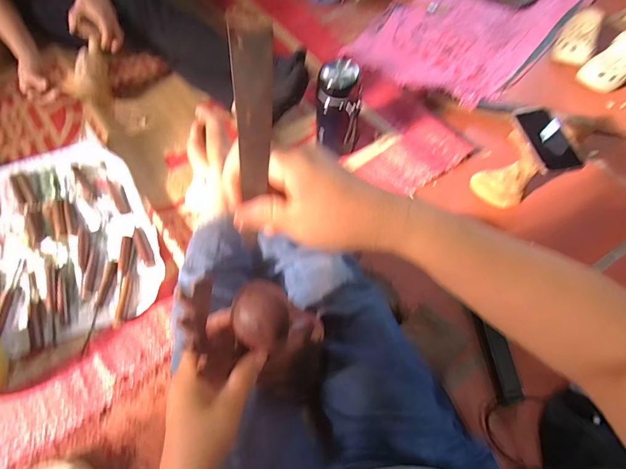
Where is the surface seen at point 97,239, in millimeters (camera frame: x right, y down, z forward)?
(-464, 10, 778)

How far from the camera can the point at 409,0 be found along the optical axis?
3.666ft

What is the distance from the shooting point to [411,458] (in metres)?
0.402

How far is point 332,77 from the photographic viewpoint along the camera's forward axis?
709 millimetres

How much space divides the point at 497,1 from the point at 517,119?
27.93 inches

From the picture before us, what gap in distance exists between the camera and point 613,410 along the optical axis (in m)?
0.249

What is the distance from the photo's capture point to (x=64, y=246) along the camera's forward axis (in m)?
0.764

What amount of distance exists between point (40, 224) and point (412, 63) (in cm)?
101.0

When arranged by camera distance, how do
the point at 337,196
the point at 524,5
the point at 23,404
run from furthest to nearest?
the point at 524,5 → the point at 23,404 → the point at 337,196

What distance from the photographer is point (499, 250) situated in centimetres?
24.2

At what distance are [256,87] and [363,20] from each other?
43.33 inches

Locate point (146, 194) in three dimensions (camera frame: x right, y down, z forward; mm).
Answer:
(-373, -90, 808)

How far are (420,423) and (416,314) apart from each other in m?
0.193

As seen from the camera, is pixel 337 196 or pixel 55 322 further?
pixel 55 322

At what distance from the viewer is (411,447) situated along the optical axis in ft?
1.333

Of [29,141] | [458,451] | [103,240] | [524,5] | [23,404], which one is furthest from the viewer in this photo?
[524,5]

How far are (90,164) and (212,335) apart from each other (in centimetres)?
75.1

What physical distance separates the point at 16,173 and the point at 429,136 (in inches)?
39.02

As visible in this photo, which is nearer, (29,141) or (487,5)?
(29,141)

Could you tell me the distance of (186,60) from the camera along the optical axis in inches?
36.39

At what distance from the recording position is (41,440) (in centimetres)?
60.9

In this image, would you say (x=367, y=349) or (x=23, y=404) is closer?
(x=367, y=349)

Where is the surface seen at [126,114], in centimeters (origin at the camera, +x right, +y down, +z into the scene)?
(-49.0, -31.4, 94.6)
